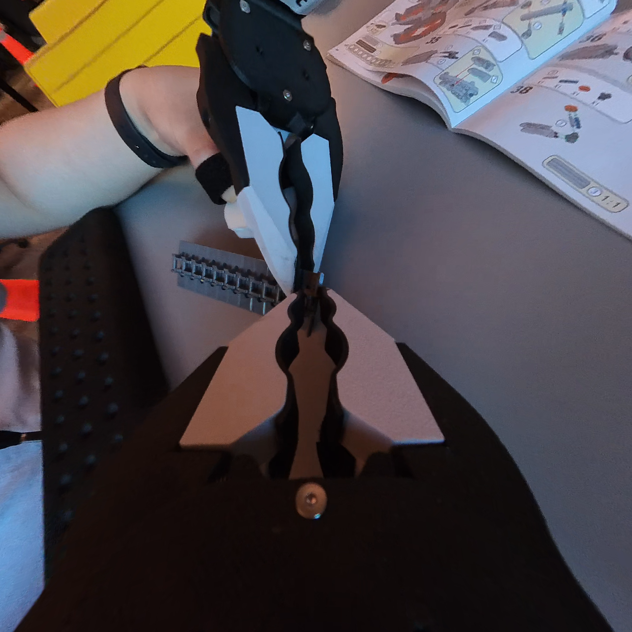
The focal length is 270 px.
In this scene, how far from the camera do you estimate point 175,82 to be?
0.573 feet

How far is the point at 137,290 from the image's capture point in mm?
241

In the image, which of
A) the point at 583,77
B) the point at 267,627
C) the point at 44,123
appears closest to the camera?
the point at 267,627

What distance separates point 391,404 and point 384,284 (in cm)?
10.7

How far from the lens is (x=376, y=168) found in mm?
203

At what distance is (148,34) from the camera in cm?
28.6

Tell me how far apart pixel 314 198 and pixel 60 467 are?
23.8 centimetres

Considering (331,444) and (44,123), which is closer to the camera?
(331,444)

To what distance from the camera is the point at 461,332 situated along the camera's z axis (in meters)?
0.144

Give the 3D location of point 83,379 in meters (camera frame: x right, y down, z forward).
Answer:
(-0.170, 0.047, 0.194)

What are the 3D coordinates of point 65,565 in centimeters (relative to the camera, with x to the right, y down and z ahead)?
(-4.3, 4.3, 4.5)

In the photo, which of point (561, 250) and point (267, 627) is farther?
point (561, 250)

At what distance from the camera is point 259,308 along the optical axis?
0.587ft

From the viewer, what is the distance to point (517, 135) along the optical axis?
0.165 metres

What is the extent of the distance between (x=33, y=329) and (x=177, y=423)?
1.553 ft

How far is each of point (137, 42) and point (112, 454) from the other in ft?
1.329

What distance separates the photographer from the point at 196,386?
79 millimetres
